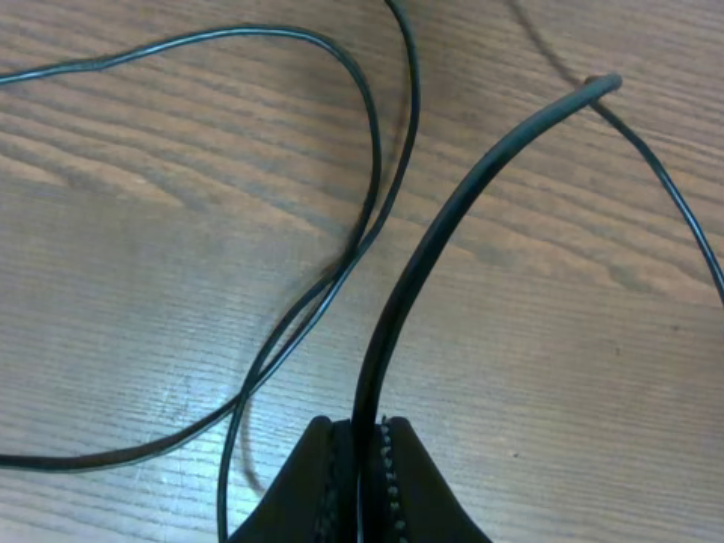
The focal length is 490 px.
Please determine how far apart point (128, 214) and point (382, 113) are. Give it in inches. -> Approximately 5.7 inches.
Estimate the camera's range to point (720, 471). Give it in inches. -> Approximately 11.5 inches.
Work out how far point (557, 264) is from point (720, 471). Give it in inches. -> Approximately 6.4 inches.
how far away is point (382, 113) from the camera in this shot
Give it in inches. -> Approximately 10.5 inches.
Has point (128, 214) got more than 6.7 inches of space between it and the camera? Return a boolean. -> True
I want to know how far point (478, 230) is from point (607, 400). Give it in inches. -> Approximately 4.9 inches.
Point (607, 400) — depth? Give it in inches. -> Approximately 11.1 inches.
Distance of point (557, 264) from camera < 20 inches? Return a boolean. -> True
